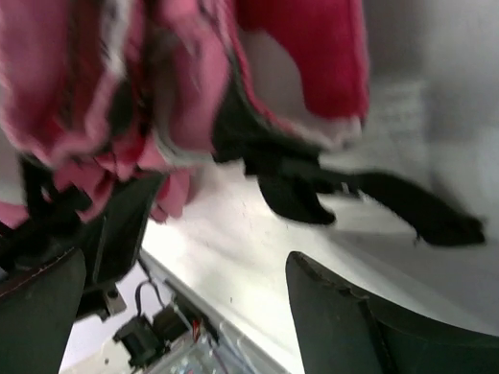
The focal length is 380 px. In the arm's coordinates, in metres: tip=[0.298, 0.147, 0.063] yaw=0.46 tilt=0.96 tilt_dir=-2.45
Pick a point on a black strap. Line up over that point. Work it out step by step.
Black strap: at (410, 198)
Going straight down, the gripper lands at: (282, 197)
Error right in the image ≈ 0.040 m
Error up in the image ≈ 0.057 m
Image right, in the arm's axes = (cos(yaw), sin(yaw)) = (cos(0.46), sin(0.46)) = (0.896, 0.444)
Image up, in the arm's axes = (-sin(yaw), cos(yaw)) = (-0.444, 0.896)
Move = error right × image right + error up × image up = 0.040 × (0.896, 0.444) + 0.057 × (-0.444, 0.896) = (0.011, 0.069) m
Goal = tip + move = (0.298, 0.147) + (0.011, 0.069) = (0.309, 0.216) m
Distance to move = √(0.011² + 0.069²) = 0.070 m
Already lined up (within 0.02 m)? 0.070 ≥ 0.02, so no
